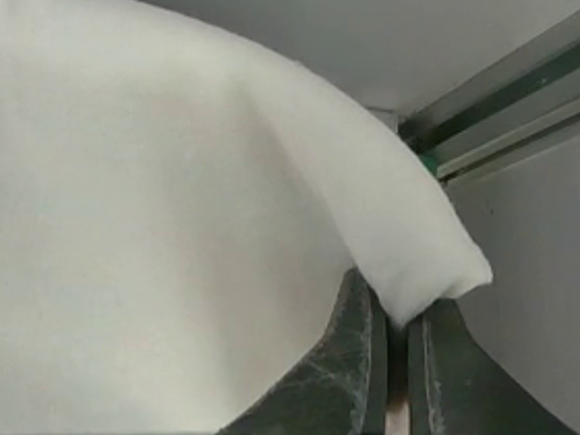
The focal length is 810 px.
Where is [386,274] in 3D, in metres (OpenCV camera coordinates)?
(0.016, 0.009, 0.133)

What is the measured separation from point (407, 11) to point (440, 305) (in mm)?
157

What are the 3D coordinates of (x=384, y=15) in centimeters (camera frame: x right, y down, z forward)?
(3.1, -6.6, 26.2)

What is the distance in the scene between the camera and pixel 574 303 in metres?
0.288

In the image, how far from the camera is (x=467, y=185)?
35.7 cm

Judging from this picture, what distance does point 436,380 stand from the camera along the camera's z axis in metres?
0.095

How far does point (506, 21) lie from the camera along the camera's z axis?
265mm

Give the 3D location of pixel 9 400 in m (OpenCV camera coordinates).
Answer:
(-0.068, 0.045, 0.212)

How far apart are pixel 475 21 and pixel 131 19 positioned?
135 mm

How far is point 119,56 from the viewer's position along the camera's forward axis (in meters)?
0.174

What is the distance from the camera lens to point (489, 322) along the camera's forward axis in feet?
1.104

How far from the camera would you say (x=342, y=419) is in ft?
0.281

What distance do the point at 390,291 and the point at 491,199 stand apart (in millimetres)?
221

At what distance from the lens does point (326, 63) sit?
0.990ft

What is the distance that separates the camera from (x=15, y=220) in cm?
20.2

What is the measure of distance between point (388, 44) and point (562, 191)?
0.087m
